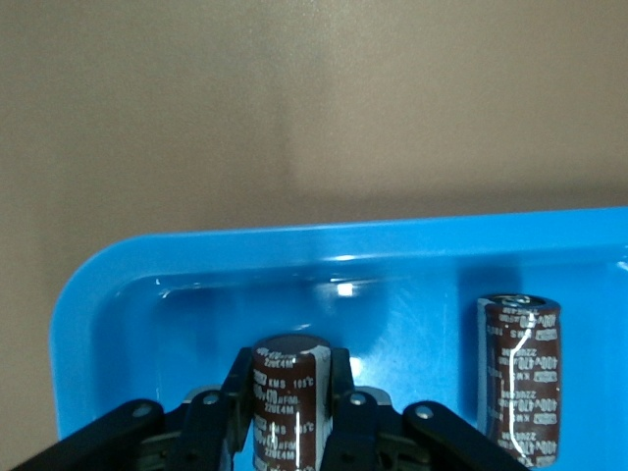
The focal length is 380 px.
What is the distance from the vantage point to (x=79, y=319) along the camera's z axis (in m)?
0.122

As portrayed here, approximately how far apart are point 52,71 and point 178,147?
55 mm

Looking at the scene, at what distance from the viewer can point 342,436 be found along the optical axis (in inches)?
3.65

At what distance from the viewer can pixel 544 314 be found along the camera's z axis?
14.1cm

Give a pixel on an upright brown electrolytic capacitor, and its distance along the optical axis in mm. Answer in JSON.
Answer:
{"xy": [287, 402], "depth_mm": 132}

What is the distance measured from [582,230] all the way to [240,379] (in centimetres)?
13.4

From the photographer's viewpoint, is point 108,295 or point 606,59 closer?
point 108,295

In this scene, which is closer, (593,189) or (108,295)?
(108,295)

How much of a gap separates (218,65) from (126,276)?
3.52 inches

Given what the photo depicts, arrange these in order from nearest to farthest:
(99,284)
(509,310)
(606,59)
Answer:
(99,284)
(509,310)
(606,59)

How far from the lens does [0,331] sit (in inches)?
5.94

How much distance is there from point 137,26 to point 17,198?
0.082 m

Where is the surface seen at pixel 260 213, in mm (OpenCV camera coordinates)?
(-23, -11, 157)

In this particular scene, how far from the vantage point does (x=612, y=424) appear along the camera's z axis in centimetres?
17.6

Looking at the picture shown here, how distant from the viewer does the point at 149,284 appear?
0.429 feet

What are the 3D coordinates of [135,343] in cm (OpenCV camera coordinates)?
(-6.9, 4.0, 14.5)

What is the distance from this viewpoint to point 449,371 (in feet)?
0.550

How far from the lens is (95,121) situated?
14.9 cm
